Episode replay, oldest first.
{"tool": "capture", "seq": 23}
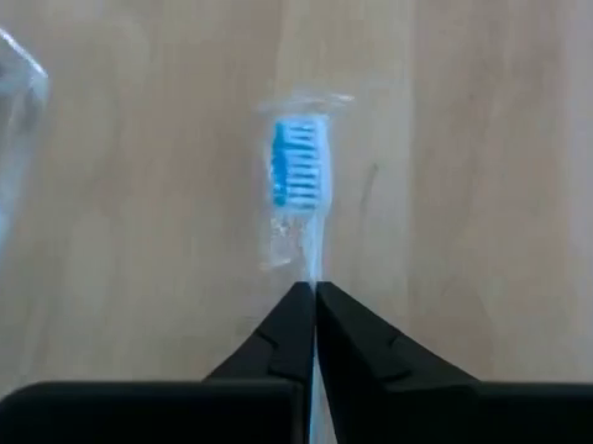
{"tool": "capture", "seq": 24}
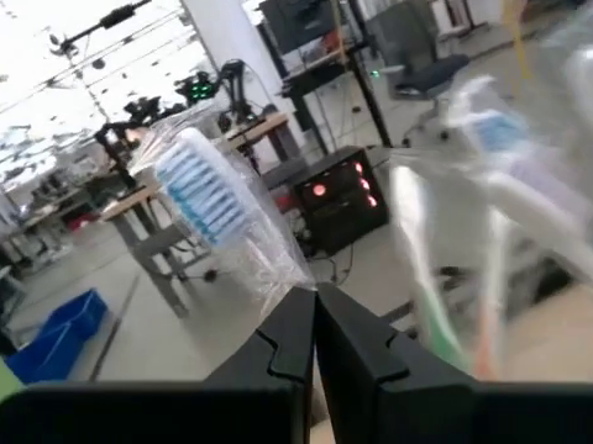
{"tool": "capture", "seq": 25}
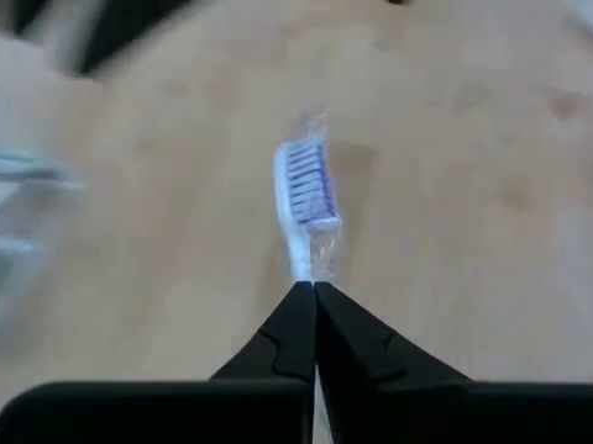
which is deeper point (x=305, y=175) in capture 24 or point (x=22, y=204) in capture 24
point (x=22, y=204) in capture 24
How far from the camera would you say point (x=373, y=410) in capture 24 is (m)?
0.062
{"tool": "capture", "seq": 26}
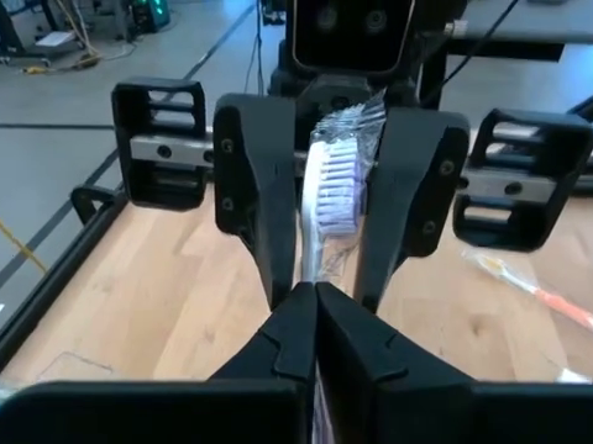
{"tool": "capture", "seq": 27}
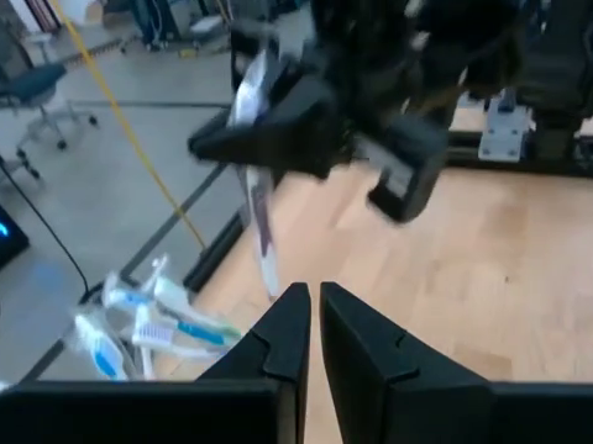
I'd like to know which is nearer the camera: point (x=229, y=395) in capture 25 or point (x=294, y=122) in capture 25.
point (x=229, y=395) in capture 25
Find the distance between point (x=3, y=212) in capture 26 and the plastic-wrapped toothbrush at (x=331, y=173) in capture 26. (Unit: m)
2.399
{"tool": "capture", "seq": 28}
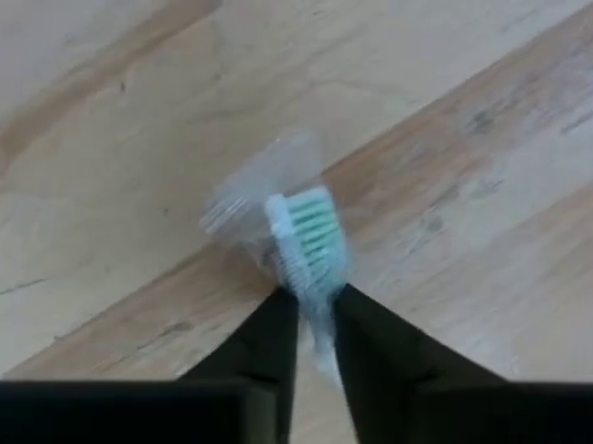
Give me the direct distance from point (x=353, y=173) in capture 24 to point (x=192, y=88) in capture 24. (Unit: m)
1.170
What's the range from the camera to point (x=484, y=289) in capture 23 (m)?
0.120
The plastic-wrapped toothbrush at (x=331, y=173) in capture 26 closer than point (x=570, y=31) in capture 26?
yes
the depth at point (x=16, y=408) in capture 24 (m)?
0.034
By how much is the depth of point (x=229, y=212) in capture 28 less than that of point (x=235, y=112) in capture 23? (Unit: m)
0.040
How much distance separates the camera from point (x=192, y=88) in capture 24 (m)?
2.525
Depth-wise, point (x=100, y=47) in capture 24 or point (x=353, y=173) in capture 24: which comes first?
point (x=353, y=173) in capture 24
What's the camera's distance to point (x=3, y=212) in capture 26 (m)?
1.972
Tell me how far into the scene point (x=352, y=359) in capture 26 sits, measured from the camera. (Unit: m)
0.069
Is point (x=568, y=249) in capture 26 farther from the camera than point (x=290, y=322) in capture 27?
yes
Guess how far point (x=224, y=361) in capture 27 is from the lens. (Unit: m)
0.064
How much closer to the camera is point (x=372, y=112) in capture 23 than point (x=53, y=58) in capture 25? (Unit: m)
0.162
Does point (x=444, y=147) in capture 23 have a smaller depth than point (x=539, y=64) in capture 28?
no
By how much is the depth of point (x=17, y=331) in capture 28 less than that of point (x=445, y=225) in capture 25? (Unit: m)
0.142
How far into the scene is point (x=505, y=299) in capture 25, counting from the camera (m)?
0.216
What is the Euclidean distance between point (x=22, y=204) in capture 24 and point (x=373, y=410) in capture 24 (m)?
5.020
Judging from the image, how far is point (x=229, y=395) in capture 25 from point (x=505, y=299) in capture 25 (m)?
0.216
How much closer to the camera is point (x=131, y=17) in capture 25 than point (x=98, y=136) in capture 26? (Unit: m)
2.200
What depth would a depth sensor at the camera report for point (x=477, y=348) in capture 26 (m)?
0.374
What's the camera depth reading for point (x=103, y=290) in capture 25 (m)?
0.217
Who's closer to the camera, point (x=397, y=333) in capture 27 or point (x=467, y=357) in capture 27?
point (x=397, y=333) in capture 27
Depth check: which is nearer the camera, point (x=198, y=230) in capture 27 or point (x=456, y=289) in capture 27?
point (x=456, y=289) in capture 27
